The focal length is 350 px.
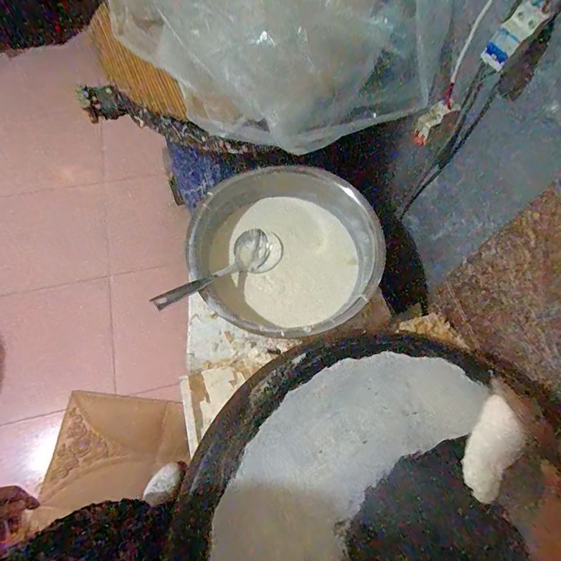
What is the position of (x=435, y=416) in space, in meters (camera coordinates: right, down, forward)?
(0.201, 0.177, 0.456)

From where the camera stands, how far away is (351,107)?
76.8 cm

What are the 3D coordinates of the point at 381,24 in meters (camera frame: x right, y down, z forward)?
(0.194, -0.490, 0.672)

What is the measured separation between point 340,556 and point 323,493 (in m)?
0.063

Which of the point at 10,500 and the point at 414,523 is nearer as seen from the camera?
the point at 414,523

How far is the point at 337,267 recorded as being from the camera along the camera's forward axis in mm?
790

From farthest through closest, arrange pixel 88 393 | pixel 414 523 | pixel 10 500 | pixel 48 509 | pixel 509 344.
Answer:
pixel 88 393, pixel 48 509, pixel 509 344, pixel 10 500, pixel 414 523

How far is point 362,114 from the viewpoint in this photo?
0.774m

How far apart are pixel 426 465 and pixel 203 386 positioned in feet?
1.459

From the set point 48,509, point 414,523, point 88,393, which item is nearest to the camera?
point 414,523

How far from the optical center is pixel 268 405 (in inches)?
17.94

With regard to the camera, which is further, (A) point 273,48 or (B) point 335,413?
(A) point 273,48

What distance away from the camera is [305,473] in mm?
421

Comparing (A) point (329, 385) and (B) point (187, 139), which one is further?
(B) point (187, 139)

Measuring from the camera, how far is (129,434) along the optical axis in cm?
111.8

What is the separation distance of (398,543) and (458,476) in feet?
0.350

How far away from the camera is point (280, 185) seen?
2.665ft

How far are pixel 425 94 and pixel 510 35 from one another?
0.839ft

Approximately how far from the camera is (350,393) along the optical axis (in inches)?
18.18

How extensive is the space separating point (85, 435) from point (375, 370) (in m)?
1.047

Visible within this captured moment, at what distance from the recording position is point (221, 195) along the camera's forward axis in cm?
80.6

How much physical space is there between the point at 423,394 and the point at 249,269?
45.2cm

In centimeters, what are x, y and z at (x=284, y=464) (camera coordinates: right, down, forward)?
(0.5, 22.3, 42.5)
